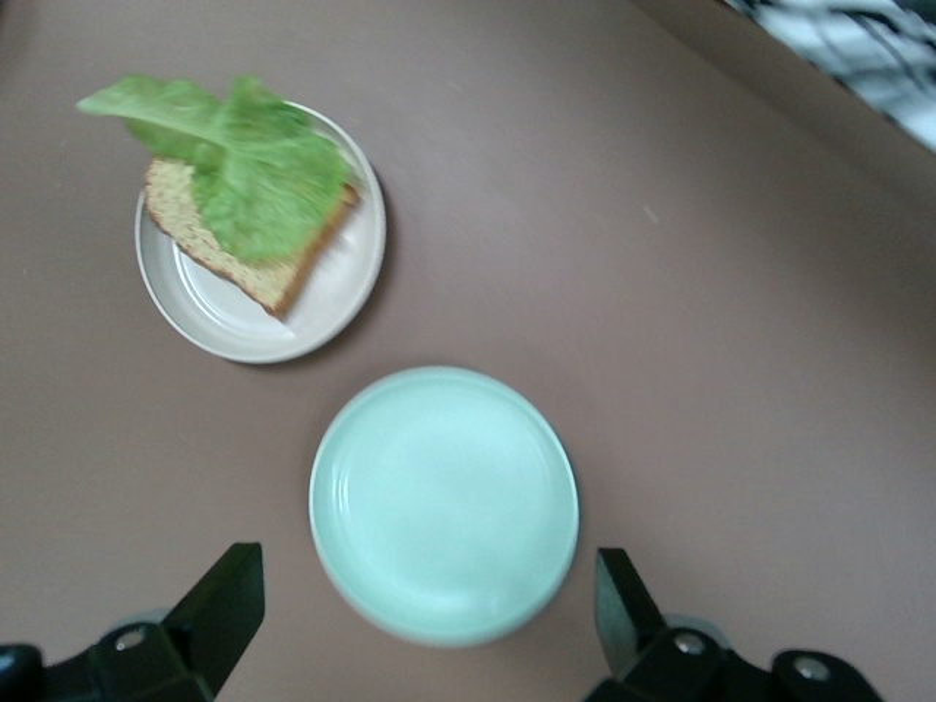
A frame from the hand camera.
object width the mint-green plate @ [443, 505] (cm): 20
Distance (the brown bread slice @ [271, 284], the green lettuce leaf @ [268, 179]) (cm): 8
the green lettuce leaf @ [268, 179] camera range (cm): 40
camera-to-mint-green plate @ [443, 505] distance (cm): 43
